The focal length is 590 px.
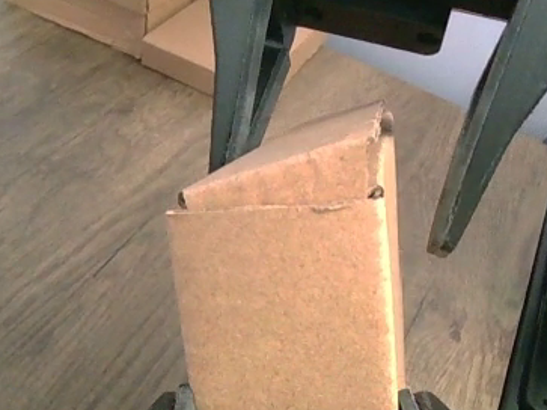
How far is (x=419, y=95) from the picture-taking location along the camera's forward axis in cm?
67.7

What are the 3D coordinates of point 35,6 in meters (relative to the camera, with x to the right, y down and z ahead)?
(-0.261, -0.217, 0.655)

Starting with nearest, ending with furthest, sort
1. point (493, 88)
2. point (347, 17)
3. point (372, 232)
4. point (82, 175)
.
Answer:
point (372, 232), point (493, 88), point (347, 17), point (82, 175)

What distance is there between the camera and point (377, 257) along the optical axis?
0.258ft

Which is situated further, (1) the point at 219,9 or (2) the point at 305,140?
(1) the point at 219,9

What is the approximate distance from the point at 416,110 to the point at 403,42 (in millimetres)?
470

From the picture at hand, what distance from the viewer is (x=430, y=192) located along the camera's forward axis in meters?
0.564

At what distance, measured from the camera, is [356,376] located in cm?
8.3

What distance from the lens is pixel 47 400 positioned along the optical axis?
1.202 feet

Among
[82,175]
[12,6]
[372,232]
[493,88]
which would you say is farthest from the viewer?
[12,6]

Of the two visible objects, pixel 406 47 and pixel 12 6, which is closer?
pixel 406 47

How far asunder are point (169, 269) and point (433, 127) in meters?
0.342

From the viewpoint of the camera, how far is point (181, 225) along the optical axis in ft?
0.269

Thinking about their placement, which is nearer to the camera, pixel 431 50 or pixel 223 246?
pixel 223 246

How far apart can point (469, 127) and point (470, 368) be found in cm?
33.3

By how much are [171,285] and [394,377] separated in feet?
1.220

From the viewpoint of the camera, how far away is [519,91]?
141 millimetres

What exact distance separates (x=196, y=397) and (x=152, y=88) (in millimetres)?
548

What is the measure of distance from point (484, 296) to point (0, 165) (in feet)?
1.366

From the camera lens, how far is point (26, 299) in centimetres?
41.3

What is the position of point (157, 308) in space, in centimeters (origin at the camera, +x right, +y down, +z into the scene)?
(-8.3, 7.4, 42.5)

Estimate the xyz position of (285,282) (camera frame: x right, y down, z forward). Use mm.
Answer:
(2, 11, 81)

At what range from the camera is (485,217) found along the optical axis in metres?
0.552
